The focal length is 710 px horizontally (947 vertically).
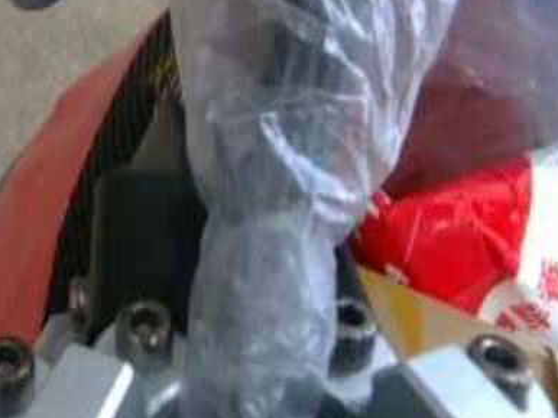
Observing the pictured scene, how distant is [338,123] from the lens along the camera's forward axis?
93 mm

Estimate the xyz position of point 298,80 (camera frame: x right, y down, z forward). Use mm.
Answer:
(2, -12, 91)

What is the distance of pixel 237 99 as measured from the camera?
94 millimetres

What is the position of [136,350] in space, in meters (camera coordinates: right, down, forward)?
(-0.020, 0.015, 0.097)

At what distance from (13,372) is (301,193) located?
0.042 metres

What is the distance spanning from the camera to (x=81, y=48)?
628 millimetres

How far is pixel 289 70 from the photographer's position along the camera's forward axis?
91mm

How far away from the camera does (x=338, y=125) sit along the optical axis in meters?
0.093

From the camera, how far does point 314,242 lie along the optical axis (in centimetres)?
9.4

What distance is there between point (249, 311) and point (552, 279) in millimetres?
88

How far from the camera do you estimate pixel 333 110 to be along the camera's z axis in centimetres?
9.2

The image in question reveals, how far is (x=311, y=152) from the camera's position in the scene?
0.303ft

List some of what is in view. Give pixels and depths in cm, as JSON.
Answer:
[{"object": "red-and-white wrapper", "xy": [512, 245], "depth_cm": 15.3}]
